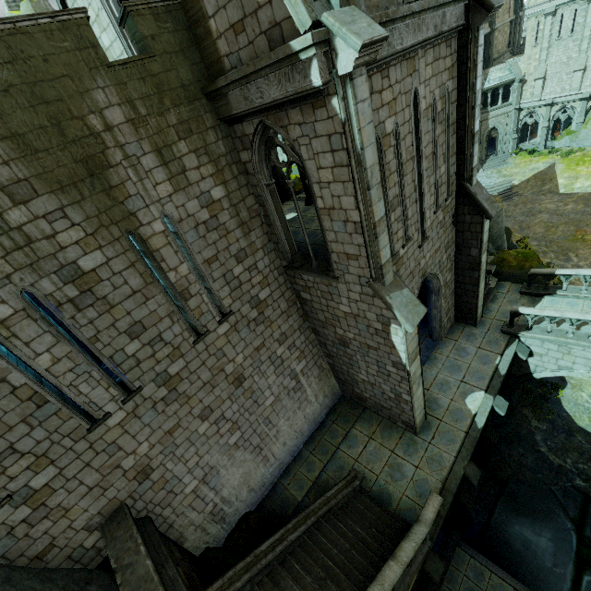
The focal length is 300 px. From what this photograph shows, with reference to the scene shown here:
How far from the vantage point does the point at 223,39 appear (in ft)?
21.0

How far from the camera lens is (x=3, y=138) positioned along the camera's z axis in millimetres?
5188

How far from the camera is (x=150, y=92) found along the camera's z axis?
6582 mm

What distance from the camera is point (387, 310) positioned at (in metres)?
8.36

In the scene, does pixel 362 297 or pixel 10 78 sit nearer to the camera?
pixel 10 78

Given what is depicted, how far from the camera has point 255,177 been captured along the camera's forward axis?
8.62m

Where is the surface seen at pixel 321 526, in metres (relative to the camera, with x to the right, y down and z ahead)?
(0.81, 7.12, 9.10)

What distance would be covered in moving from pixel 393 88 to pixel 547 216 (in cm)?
3204

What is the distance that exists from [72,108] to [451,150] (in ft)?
36.1

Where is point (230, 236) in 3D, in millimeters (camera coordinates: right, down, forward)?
(-1948, -1755, 8844)

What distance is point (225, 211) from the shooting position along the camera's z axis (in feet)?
28.1

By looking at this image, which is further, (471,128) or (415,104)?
(471,128)

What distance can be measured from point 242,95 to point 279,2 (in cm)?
190

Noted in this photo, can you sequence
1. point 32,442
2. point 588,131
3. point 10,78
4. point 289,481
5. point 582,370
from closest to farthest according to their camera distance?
point 10,78
point 32,442
point 289,481
point 582,370
point 588,131

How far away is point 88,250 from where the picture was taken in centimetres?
644

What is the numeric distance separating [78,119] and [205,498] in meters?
11.0

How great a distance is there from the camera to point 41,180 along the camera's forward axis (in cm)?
566

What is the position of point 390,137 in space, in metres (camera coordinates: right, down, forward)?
(2.43, -4.07, 7.59)

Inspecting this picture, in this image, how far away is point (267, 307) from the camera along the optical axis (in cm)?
1044

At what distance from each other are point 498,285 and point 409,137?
12288 millimetres

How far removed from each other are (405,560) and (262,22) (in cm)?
1241

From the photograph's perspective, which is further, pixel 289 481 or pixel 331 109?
pixel 289 481

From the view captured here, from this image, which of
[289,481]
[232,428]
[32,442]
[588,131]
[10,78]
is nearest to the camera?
[10,78]
